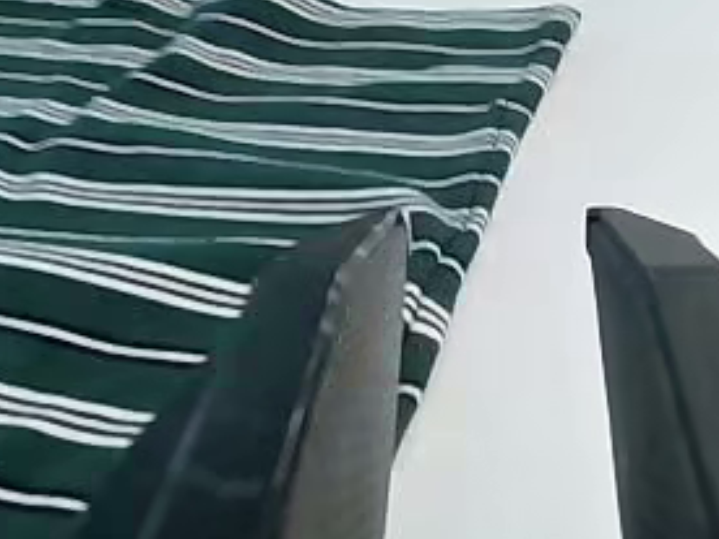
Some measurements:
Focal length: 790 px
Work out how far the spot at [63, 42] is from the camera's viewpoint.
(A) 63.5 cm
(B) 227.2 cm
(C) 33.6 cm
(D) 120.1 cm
(C) 33.6 cm
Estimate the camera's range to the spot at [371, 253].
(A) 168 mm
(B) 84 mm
(B) 84 mm
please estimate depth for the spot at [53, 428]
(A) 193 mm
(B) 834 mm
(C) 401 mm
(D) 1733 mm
(A) 193 mm
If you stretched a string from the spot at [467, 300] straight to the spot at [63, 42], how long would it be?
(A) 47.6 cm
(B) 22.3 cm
(B) 22.3 cm
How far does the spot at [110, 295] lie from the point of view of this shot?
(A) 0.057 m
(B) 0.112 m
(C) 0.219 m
(C) 0.219 m
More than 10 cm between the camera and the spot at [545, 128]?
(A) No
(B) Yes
(B) Yes
